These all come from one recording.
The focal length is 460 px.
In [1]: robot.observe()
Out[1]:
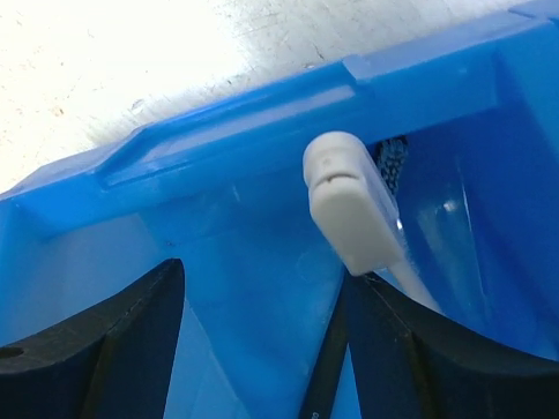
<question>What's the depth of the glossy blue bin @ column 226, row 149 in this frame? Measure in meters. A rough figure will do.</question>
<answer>It's about 0.11 meters away.</answer>
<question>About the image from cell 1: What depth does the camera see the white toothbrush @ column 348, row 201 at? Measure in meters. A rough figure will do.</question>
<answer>Roughly 0.10 meters from the viewpoint.</answer>
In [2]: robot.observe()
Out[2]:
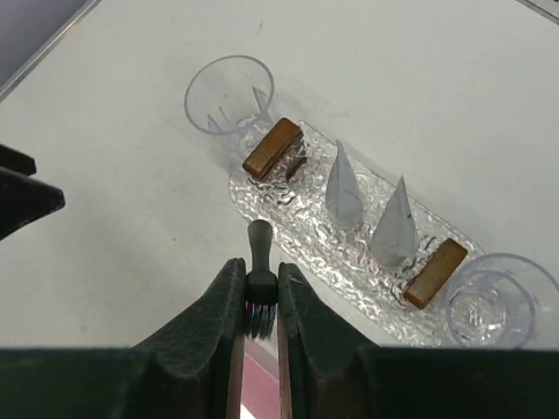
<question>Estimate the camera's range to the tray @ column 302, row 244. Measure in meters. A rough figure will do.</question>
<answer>I'd say 0.45 meters.</answer>
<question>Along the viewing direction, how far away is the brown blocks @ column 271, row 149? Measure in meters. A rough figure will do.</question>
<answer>I'd estimate 0.39 meters.</answer>
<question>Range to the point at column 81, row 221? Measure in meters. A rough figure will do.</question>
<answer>I'd estimate 0.49 meters.</answer>
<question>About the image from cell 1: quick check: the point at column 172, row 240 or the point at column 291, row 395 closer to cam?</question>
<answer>It looks like the point at column 172, row 240 is nearer.</answer>
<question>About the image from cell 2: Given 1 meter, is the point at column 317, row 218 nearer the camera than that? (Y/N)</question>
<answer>Y</answer>
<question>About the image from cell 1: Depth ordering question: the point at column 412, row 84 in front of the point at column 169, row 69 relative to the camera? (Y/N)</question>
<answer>Y</answer>
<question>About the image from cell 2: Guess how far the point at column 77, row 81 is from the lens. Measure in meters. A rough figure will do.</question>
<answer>About 0.54 meters from the camera.</answer>
